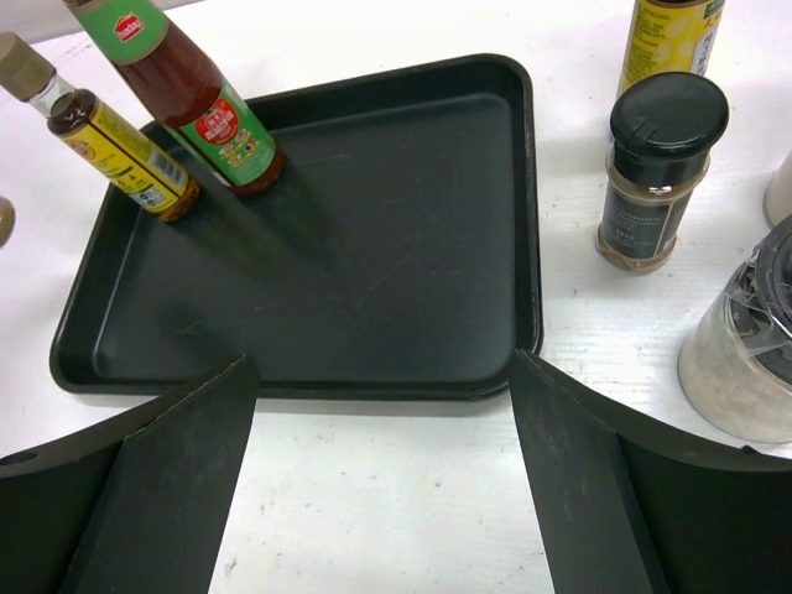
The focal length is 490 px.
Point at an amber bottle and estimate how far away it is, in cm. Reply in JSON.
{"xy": [675, 37], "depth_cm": 22.0}
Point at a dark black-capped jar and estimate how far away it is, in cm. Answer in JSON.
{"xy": [656, 173], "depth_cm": 19.5}
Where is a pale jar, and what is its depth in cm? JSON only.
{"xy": [743, 353], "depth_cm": 16.5}
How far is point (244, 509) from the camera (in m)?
0.285
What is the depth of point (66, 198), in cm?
45.3
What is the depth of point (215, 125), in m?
0.315
